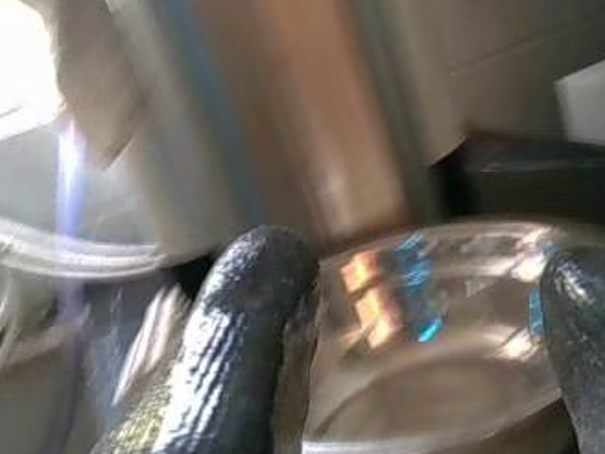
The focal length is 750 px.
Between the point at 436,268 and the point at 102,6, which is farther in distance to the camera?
the point at 102,6

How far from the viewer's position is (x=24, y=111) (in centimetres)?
52.1

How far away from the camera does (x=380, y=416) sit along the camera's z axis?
0.262 metres

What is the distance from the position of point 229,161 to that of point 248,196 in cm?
1.8

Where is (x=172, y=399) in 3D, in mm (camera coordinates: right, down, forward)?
(-11, 15, 62)

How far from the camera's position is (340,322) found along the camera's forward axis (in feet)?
0.937

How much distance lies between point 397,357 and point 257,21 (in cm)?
15.2

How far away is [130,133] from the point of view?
0.416 m

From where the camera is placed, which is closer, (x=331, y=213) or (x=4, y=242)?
(x=331, y=213)

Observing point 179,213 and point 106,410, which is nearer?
point 106,410

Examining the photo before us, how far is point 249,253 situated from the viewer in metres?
0.087

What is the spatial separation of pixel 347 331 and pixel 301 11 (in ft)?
0.450

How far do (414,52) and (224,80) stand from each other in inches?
3.82

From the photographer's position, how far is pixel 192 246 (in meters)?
0.447

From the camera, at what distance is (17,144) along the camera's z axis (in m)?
0.509

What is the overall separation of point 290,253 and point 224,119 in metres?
0.245

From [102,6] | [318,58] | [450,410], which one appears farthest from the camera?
[102,6]

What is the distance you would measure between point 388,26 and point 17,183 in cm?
29.2

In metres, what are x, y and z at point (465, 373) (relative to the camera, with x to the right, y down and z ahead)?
(0.060, 0.053, 0.263)

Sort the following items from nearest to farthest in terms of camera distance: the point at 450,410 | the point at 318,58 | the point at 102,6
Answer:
the point at 450,410
the point at 318,58
the point at 102,6

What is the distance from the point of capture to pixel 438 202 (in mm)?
356

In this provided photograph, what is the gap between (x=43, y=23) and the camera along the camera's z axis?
1.302ft

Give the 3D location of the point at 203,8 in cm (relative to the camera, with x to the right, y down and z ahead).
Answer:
(-4.2, -9.3, 31.3)
